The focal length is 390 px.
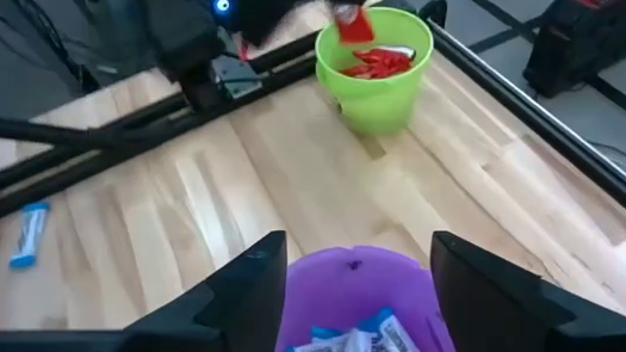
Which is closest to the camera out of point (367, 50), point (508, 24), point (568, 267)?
point (568, 267)

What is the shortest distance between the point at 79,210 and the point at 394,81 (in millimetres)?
459

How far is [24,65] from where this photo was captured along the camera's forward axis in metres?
2.202

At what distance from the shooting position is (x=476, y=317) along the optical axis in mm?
81

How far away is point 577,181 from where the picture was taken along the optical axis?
0.459 metres

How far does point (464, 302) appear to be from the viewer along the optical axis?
0.085 metres

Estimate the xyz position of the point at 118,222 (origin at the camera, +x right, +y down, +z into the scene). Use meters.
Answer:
(-0.259, 0.063, 0.529)

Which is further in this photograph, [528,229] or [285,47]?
[285,47]

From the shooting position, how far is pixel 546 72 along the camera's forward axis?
1505 mm

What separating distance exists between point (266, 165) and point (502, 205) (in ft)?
1.024

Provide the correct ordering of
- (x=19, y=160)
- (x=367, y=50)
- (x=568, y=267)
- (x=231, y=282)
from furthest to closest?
1. (x=19, y=160)
2. (x=367, y=50)
3. (x=568, y=267)
4. (x=231, y=282)

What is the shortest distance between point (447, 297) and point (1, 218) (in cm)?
66.7

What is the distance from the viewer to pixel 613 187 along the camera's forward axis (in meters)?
0.438

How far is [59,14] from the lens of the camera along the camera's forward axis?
62.89 inches

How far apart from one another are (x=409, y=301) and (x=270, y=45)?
523 millimetres

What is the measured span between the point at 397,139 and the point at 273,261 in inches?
18.81

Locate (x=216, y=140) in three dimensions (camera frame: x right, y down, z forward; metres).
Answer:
(-0.143, -0.053, 0.589)

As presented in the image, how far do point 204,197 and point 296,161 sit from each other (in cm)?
13.3

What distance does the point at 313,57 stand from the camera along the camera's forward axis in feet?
2.138

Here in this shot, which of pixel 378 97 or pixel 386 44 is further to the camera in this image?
pixel 386 44

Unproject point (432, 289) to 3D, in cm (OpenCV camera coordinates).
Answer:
(9.5, 9.0, 30.1)

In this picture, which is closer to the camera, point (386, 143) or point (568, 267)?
point (568, 267)

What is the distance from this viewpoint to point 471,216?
1.496 feet
